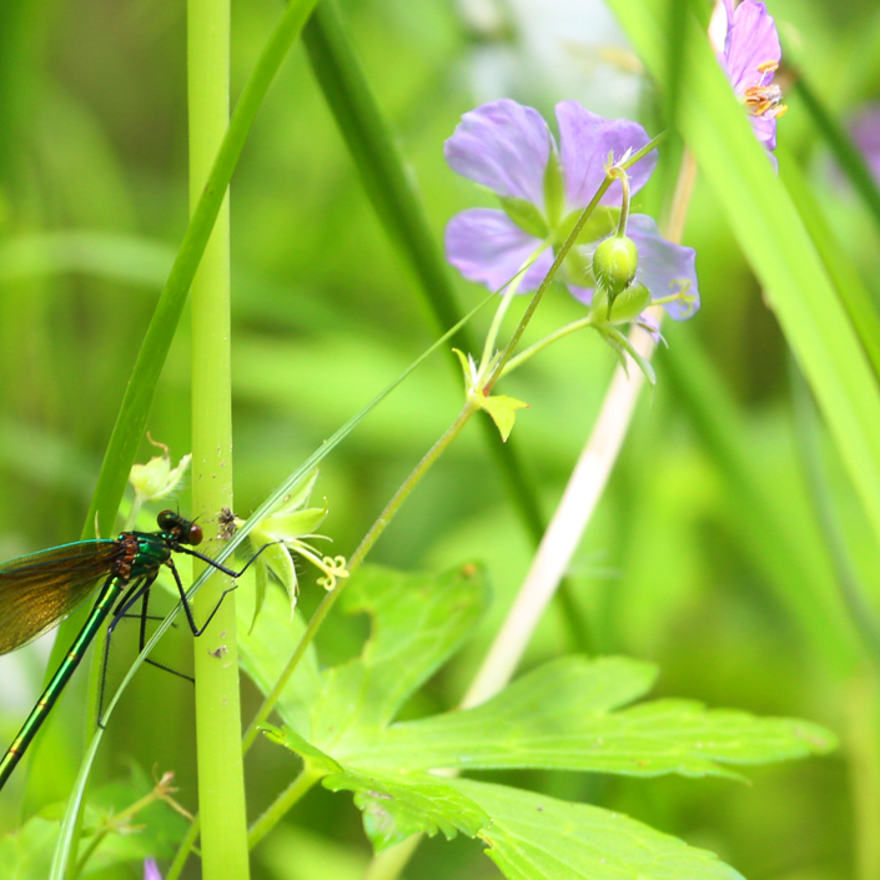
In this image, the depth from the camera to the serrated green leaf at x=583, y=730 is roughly 17.3 centimeters.
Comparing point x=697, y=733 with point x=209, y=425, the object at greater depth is point x=697, y=733.
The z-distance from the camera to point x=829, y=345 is 14.9 centimeters.
